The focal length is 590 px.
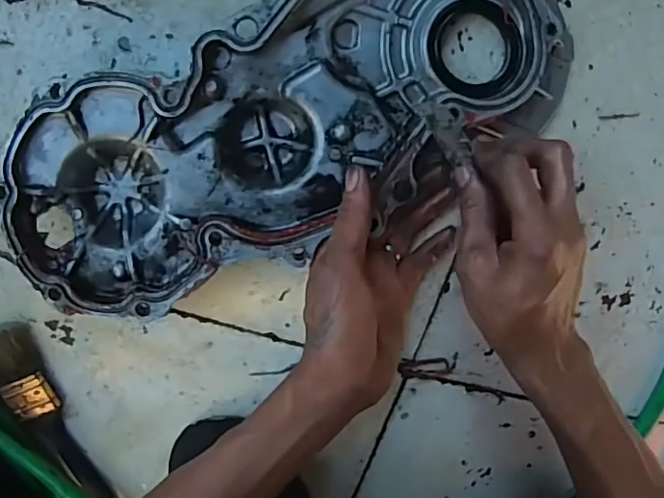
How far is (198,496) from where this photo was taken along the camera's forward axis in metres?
0.313

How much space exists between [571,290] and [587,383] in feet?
0.192

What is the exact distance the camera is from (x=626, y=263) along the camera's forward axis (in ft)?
1.439

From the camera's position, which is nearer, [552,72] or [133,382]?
[552,72]

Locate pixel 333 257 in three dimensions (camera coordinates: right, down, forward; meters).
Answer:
(0.001, 0.004, 0.329)

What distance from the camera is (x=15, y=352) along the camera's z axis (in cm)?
38.2

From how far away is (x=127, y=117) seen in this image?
0.337 m

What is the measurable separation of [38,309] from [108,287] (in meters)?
0.089

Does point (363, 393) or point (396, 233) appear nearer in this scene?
point (363, 393)

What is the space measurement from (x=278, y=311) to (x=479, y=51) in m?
0.230

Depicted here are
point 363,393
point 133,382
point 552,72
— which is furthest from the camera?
point 133,382

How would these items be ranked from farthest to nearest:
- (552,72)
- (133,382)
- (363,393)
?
(133,382) → (552,72) → (363,393)

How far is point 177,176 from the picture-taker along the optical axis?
1.142 feet

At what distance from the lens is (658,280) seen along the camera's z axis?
1.466 feet

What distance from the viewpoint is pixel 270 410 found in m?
0.324

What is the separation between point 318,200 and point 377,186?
3.8 centimetres

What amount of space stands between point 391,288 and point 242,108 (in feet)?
0.493

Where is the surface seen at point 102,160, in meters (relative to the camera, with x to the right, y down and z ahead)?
(-0.147, -0.055, 0.353)

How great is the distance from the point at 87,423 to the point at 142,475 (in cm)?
6.3

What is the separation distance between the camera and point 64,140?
333 mm

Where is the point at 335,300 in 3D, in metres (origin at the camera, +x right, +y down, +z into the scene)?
(0.002, 0.028, 0.318)

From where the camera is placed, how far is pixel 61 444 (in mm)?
439
